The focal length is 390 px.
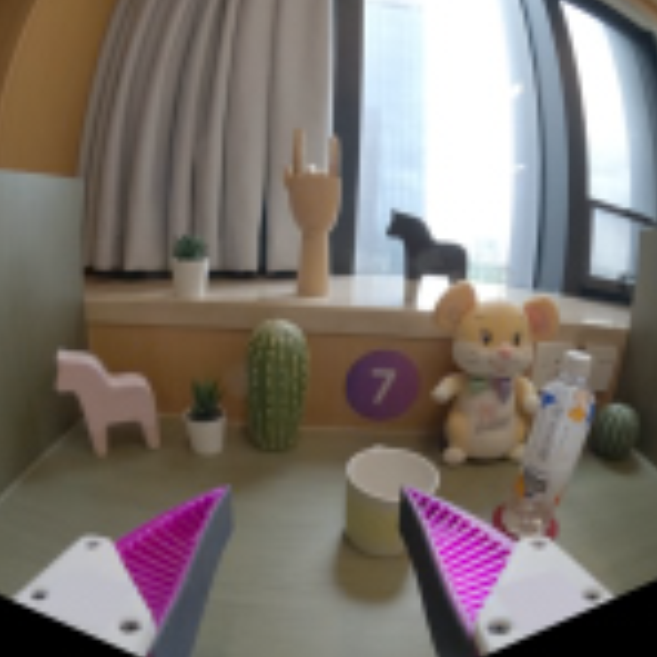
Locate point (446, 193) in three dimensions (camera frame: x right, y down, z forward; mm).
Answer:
(368, -422, 1123)

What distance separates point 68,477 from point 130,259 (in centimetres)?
48.8

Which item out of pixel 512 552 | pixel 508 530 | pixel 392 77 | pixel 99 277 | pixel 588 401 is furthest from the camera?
pixel 392 77

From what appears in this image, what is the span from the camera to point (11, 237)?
35.4cm

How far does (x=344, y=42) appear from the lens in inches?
35.03

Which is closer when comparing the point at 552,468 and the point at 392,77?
the point at 552,468

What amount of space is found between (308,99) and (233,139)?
0.682 feet

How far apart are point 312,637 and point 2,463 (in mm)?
424

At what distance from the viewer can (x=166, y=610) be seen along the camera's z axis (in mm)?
64

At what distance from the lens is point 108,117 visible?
76.0 centimetres

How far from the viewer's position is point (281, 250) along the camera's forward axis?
836 millimetres

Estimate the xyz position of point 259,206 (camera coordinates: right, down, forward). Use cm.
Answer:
(-14.7, -26.5, 80.4)

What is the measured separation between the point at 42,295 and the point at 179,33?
2.378ft

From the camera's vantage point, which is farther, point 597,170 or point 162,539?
point 597,170

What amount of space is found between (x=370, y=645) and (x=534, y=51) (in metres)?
1.67

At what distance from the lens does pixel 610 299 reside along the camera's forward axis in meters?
1.11

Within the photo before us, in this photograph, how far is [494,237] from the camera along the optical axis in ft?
3.84

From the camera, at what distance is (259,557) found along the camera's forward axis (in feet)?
1.11

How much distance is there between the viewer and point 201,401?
508 mm

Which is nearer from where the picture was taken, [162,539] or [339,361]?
[162,539]

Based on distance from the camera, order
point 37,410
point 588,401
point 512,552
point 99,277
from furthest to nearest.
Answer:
1. point 99,277
2. point 37,410
3. point 588,401
4. point 512,552

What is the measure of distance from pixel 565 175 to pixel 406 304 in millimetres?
877

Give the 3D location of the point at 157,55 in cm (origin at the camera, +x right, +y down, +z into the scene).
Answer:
(-39.5, -65.6, 68.0)
